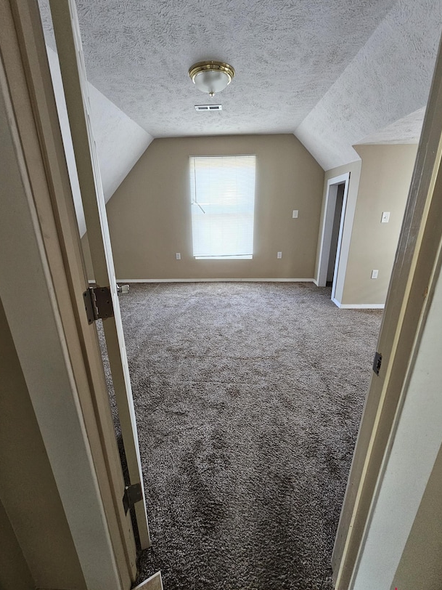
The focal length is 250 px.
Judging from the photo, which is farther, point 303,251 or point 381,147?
point 303,251

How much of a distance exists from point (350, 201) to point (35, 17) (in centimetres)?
355

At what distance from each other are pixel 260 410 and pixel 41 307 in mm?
1645

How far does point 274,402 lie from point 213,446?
58cm

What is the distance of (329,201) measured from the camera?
4.08 meters

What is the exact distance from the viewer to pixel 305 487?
1.31m

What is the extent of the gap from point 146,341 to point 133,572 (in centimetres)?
195

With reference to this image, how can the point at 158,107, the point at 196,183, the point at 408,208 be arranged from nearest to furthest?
the point at 408,208
the point at 158,107
the point at 196,183

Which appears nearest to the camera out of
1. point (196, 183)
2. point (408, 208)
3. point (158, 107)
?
point (408, 208)

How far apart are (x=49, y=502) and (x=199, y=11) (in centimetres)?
232

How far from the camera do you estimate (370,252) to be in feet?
11.2

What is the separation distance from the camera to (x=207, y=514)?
1.19m

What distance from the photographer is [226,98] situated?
8.50 feet

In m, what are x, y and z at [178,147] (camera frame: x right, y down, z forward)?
(-0.70, -2.38, 4.10)

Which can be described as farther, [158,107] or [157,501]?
[158,107]

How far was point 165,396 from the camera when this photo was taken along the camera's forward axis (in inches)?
77.1

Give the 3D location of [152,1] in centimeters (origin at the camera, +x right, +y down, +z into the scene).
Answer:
(-36, -153, 132)

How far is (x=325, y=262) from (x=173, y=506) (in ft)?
13.4

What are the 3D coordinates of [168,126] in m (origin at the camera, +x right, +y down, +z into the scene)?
(-0.72, -2.28, 3.42)

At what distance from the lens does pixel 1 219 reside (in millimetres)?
476

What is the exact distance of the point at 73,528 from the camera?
2.44 ft

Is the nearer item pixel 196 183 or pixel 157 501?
pixel 157 501

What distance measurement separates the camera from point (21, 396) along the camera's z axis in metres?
0.62
